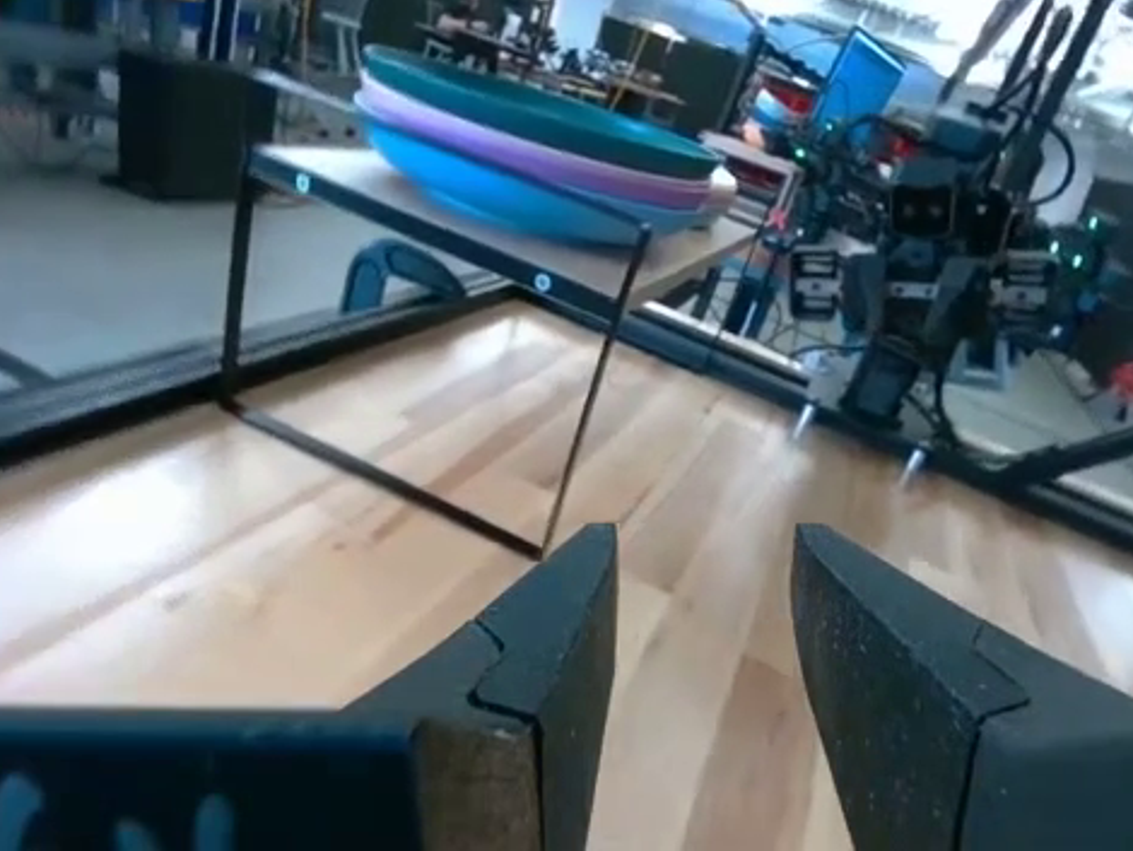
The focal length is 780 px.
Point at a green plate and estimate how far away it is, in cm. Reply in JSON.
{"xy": [512, 107], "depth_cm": 34.0}
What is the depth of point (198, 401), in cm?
42.7
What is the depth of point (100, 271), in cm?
255.3
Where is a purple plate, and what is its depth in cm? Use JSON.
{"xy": [572, 172], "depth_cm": 35.3}
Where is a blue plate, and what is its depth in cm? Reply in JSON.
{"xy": [512, 203], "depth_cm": 36.1}
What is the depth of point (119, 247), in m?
2.76
